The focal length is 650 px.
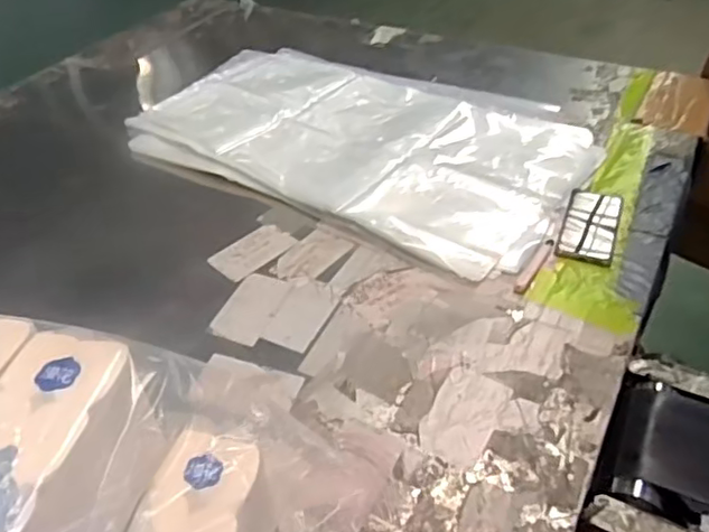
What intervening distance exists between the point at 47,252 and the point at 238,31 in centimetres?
90.3

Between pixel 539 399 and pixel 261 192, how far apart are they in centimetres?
54.8

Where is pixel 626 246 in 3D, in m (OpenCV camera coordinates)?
(0.387, -0.029, 0.960)

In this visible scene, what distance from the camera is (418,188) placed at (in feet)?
3.475

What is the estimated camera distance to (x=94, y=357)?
50.3cm

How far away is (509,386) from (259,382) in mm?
299

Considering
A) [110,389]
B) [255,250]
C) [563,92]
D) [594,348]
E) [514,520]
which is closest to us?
[110,389]

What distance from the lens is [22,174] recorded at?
1148 millimetres

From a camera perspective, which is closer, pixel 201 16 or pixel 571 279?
pixel 571 279

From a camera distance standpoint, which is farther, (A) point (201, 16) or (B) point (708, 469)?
(A) point (201, 16)

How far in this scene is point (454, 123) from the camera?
3.878 feet

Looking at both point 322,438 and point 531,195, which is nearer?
point 322,438

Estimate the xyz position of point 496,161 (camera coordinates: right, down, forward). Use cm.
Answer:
(23.4, -17.5, 109.6)

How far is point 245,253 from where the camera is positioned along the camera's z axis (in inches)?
38.45

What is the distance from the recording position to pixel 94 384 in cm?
48.5

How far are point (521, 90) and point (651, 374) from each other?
742mm

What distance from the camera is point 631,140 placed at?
1141 mm

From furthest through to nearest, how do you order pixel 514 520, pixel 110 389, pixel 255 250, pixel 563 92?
pixel 563 92
pixel 255 250
pixel 514 520
pixel 110 389

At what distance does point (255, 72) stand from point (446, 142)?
1.585ft

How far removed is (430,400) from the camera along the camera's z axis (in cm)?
77.9

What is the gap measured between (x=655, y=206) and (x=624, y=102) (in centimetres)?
30.1

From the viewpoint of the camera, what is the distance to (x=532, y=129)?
1187 mm

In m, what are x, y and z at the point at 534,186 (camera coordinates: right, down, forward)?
(0.296, -0.133, 1.096)
